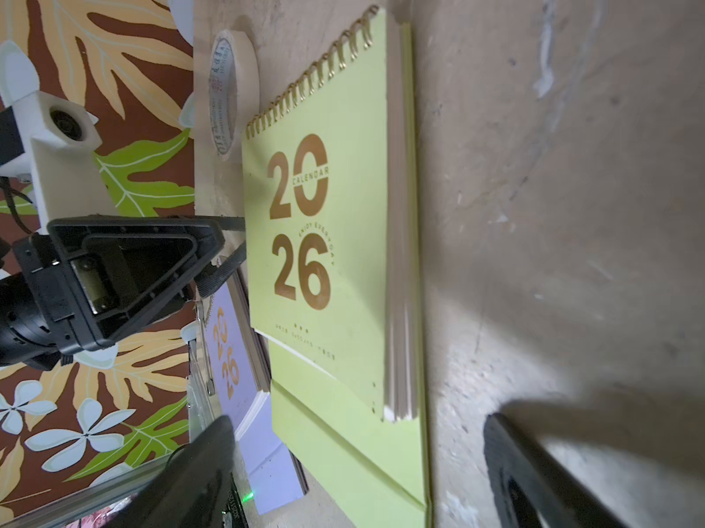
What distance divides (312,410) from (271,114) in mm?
169

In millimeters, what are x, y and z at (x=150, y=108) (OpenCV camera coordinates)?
(-281, -202, 418)

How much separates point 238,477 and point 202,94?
1.476ft

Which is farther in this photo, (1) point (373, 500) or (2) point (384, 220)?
(1) point (373, 500)

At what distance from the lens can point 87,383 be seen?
1.732ft

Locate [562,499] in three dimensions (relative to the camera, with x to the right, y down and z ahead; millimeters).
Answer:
(44, 46, 62)

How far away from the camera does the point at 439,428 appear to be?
11.6 centimetres

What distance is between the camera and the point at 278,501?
0.264m

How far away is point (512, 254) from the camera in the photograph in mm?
87

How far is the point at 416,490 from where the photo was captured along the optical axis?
0.404 feet

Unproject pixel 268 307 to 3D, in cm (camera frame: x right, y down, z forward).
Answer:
(-5.6, 2.7, 19.8)

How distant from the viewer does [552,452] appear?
0.084 m

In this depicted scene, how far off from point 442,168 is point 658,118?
0.054 metres

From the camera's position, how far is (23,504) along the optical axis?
547 mm

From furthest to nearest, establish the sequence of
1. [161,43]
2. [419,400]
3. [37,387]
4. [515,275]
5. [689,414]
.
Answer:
[37,387], [161,43], [419,400], [515,275], [689,414]

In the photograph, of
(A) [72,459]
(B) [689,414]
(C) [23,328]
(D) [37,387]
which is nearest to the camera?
(B) [689,414]

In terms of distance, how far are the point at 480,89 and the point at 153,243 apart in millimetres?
201

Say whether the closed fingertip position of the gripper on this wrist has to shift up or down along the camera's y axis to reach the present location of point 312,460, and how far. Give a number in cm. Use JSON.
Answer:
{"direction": "down", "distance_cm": 7.0}

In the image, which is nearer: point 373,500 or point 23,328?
point 373,500

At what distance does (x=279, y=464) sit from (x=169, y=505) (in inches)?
8.44

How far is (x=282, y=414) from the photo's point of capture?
22.4 centimetres

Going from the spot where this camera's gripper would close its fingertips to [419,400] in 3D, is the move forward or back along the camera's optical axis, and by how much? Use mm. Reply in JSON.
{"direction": "forward", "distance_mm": 23}

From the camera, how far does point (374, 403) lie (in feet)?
0.384

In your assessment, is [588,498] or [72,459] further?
[72,459]

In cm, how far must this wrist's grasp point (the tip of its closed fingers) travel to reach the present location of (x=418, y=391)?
3.2

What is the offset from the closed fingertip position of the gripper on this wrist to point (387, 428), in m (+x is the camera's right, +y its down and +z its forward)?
(0.014, 0.018, 0.037)

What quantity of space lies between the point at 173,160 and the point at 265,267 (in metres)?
0.375
